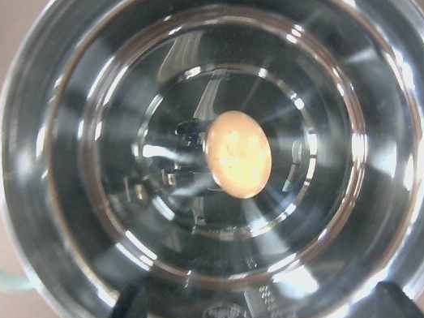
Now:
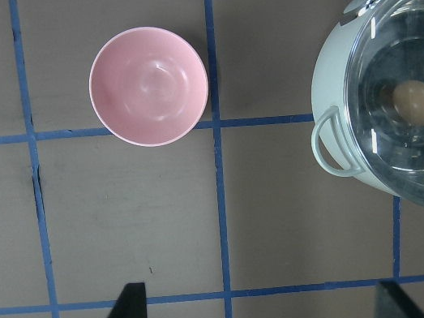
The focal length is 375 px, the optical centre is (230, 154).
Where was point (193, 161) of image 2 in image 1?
out of view
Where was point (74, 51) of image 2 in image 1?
out of view
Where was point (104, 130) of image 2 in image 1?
out of view
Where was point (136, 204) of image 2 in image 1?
out of view
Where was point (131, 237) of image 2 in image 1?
out of view
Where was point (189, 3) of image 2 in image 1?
out of view
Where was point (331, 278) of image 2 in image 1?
out of view
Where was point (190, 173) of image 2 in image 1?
out of view
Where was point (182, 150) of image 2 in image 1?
out of view
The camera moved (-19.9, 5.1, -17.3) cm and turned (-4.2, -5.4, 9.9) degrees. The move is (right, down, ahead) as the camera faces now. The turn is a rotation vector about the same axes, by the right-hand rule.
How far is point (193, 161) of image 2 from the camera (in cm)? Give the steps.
Match in image 1: out of view, so can't triangulate
Depth: about 49.5 cm
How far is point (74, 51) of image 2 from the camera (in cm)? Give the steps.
Match in image 1: out of view, so can't triangulate
Depth: about 47.0 cm
